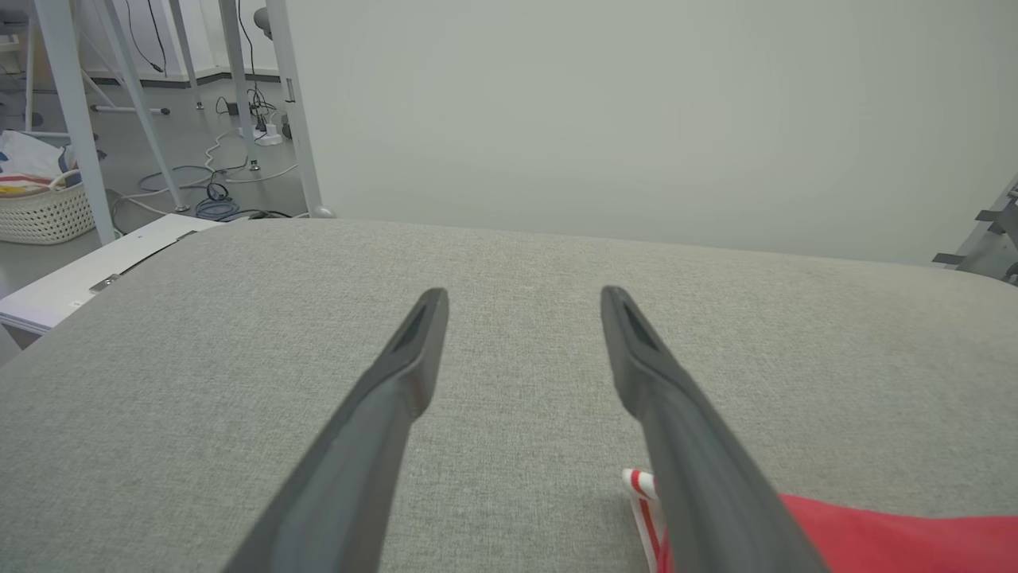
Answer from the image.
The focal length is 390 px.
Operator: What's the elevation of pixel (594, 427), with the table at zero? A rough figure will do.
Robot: approx. 0.00 m
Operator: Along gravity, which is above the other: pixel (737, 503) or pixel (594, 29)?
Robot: pixel (594, 29)
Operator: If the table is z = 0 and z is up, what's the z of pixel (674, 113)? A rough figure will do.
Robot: approx. 0.08 m
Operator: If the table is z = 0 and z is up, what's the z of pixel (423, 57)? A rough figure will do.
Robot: approx. 0.13 m
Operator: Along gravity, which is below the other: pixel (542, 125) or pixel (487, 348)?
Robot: pixel (487, 348)
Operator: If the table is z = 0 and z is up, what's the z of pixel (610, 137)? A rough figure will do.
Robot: approx. 0.04 m
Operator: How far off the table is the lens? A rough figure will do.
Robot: approx. 0.21 m
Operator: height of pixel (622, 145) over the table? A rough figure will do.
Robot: approx. 0.03 m
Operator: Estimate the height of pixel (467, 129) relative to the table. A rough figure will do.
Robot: approx. 0.03 m
